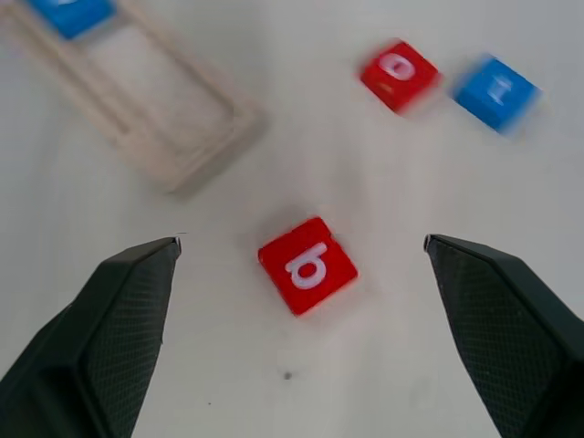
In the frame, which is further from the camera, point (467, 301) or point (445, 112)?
point (445, 112)

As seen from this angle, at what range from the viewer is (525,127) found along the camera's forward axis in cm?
20.5

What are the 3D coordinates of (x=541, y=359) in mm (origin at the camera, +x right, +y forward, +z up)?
(43, 60, -24)

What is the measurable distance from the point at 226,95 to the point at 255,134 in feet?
0.099

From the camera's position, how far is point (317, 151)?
0.193 m

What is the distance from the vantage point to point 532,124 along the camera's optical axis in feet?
0.674

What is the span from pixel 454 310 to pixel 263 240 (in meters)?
0.102

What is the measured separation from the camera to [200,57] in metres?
0.209

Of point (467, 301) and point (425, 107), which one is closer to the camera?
point (467, 301)

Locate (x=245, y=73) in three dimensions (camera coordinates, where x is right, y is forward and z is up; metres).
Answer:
(-0.024, 0.206, 0.083)

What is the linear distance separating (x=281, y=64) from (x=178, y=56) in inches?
2.35

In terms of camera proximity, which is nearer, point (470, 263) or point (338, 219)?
point (470, 263)

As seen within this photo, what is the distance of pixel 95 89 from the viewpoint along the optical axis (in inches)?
7.86

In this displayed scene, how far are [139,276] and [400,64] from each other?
0.600 feet

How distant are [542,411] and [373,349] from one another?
0.104 m

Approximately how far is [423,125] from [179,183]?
137 mm

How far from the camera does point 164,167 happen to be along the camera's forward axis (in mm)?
186

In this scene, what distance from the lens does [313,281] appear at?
0.158 metres

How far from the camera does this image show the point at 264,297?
0.548ft

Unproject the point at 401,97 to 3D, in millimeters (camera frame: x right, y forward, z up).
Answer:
(62, 194, 65)

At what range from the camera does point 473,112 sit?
19.9cm
